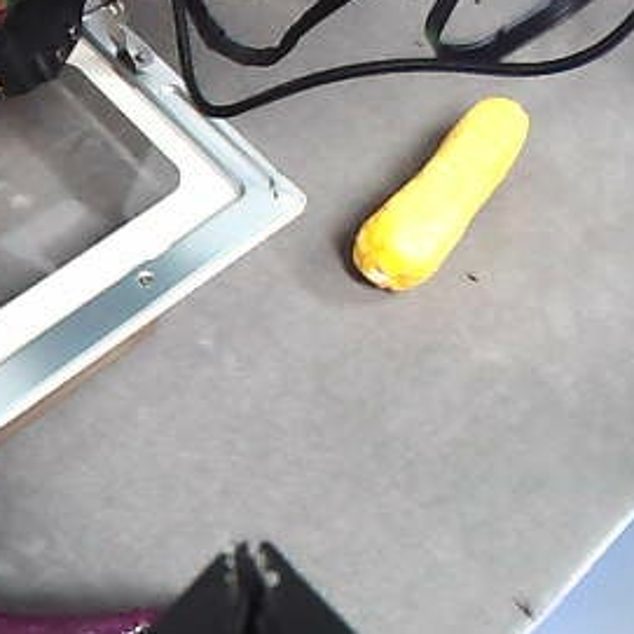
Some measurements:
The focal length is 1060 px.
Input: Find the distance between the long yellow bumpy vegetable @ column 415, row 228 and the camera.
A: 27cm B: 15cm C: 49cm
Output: C
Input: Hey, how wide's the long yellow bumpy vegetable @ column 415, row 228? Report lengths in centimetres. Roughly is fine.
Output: 3cm
